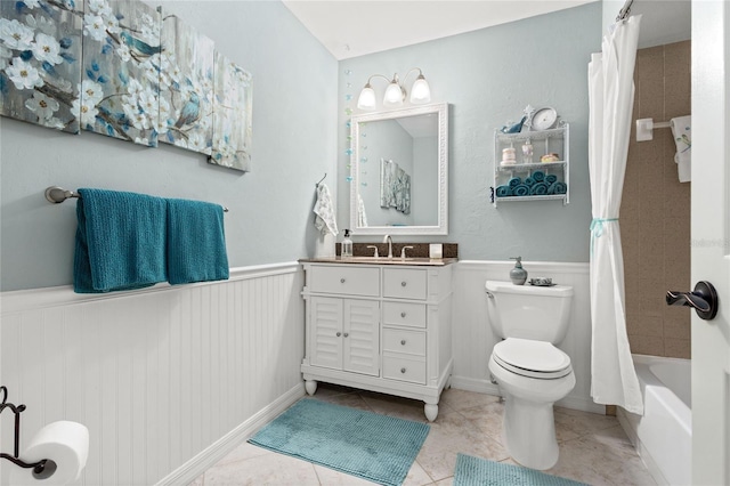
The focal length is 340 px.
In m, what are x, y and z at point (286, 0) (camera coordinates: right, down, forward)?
(-0.49, -1.53, 2.14)

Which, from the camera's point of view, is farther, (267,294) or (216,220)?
(267,294)

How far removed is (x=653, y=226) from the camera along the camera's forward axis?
2049mm

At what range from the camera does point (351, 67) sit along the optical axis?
2.80 meters

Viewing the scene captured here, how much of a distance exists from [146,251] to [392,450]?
1.47 m

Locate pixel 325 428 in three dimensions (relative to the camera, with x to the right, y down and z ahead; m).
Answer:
(-0.22, 1.04, 1.91)

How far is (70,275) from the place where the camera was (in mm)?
1118

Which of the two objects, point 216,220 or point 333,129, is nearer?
point 216,220

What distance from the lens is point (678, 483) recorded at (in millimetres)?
1313

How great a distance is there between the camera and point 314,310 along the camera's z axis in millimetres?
2260

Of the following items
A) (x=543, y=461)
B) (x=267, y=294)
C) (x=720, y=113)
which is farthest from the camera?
(x=267, y=294)

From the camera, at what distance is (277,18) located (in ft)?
6.87

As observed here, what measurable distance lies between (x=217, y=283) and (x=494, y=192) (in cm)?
181

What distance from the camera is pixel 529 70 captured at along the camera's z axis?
2295 mm

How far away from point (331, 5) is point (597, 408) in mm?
3057

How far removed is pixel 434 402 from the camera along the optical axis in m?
1.96

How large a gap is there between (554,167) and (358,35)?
1.68 m

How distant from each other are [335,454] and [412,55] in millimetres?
2704

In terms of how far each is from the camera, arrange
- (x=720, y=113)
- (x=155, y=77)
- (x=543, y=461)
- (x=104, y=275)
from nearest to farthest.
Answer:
(x=720, y=113), (x=104, y=275), (x=155, y=77), (x=543, y=461)

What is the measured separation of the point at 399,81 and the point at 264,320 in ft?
6.63

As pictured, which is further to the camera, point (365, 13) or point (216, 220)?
point (365, 13)

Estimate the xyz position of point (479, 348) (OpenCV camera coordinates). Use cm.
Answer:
(81, 74, 239)

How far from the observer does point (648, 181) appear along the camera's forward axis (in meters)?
2.06
